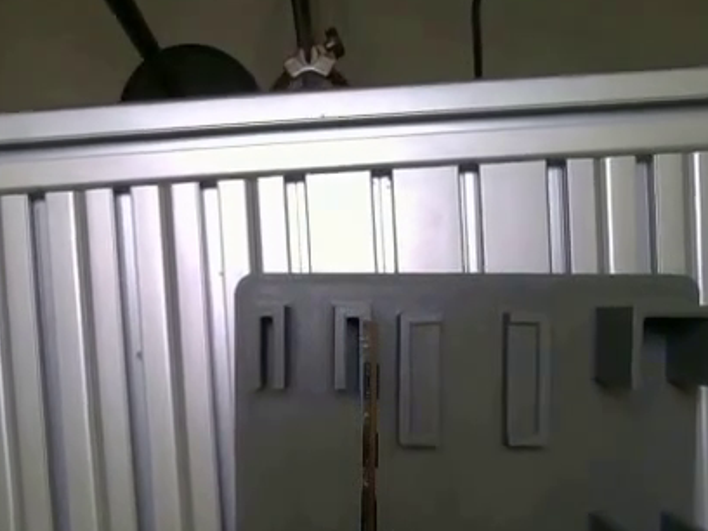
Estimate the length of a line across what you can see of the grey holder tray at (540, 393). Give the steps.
Real size ≈ 20.5 cm
Edges: (239, 462), (693, 466)
Size in pixels = √((693 − 239)² + (466 − 462)²) = 454 px
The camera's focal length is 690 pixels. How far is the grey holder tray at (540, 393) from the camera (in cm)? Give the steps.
Distance from the camera = focal length × real size ÷ size in pixels = 690 × 20.5 ÷ 454 = 31.2 cm
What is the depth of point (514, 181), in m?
0.309
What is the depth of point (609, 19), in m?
1.101
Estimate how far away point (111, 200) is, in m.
0.315
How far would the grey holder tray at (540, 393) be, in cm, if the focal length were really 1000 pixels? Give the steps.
Distance from the camera = focal length × real size ÷ size in pixels = 1000 × 20.5 ÷ 454 = 45.2 cm
